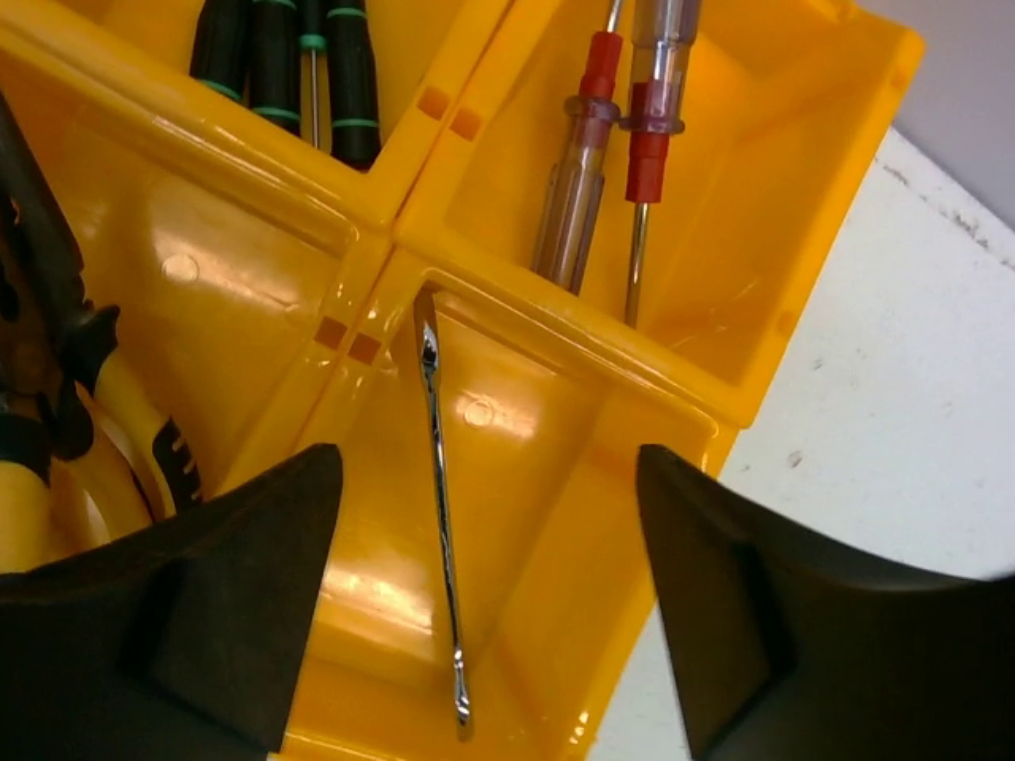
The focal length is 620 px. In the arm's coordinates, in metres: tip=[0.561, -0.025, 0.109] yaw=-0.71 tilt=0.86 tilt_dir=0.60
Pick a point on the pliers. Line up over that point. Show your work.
Pliers: at (61, 352)
Spot straight below the gripper: (430, 418)
Gap right in the image ≈ -0.107 m
Gap up in the image ≈ 0.027 m
Image right, in the arm's axes = (cos(yaw), sin(yaw)) = (cos(-0.71), sin(-0.71)) = (0.758, -0.652)
Image up, in the arm's axes = (-sin(yaw), cos(yaw)) = (0.652, 0.758)
Move = gap right * image right + gap up * image up = -0.107 * (0.758, -0.652) + 0.027 * (0.652, 0.758) = (-0.064, 0.090) m
Target = tip + move = (0.561, -0.025) + (-0.064, 0.090) = (0.497, 0.065) m
Distance to move = sqrt((-0.064)^2 + 0.090^2) = 0.110 m
Lined up before moving (within 0.02 m)? 0.110 >= 0.02, so no
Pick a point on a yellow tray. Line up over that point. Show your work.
Yellow tray: at (265, 268)
Spot straight below the gripper: (430, 418)
Gap right in the image ≈ -0.058 m
Gap up in the image ≈ 0.057 m
Image right, in the arm's axes = (cos(yaw), sin(yaw)) = (cos(-0.71), sin(-0.71)) = (0.758, -0.652)
Image up, in the arm's axes = (-sin(yaw), cos(yaw)) = (0.652, 0.758)
Move = gap right * image right + gap up * image up = -0.058 * (0.758, -0.652) + 0.057 * (0.652, 0.758) = (-0.007, 0.081) m
Target = tip + move = (0.561, -0.025) + (-0.007, 0.081) = (0.554, 0.056) m
Distance to move = sqrt((-0.007)^2 + 0.081^2) = 0.081 m
Lined up before moving (within 0.02 m)? 0.081 >= 0.02, so no
